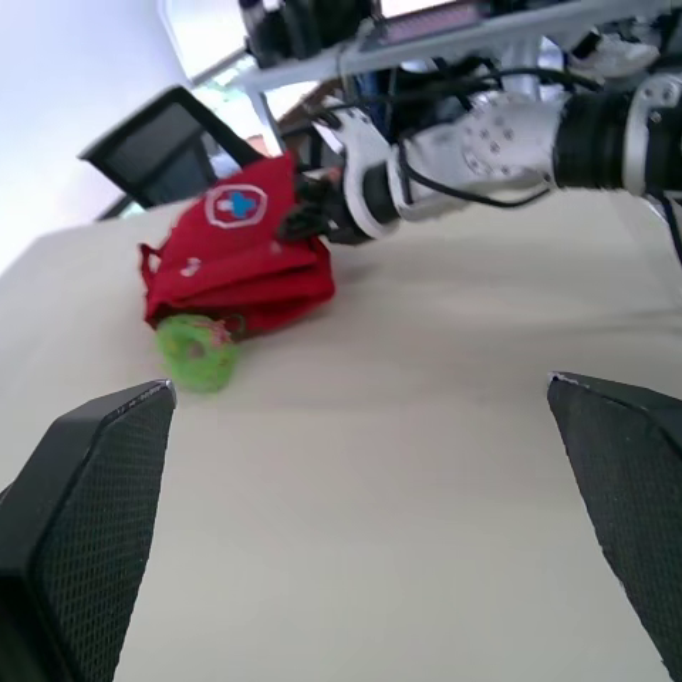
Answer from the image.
Measure the width of the fuzzy green charm at (x=196, y=344) from the image. Measure in mm.
Answer:
62 millimetres
From the camera, how far is the fuzzy green charm at (x=196, y=344) (mm)?
Answer:
442 millimetres
Looking at this photo, what's the depth of the red cloth at (x=225, y=269) (mm)?
Answer:
470 millimetres
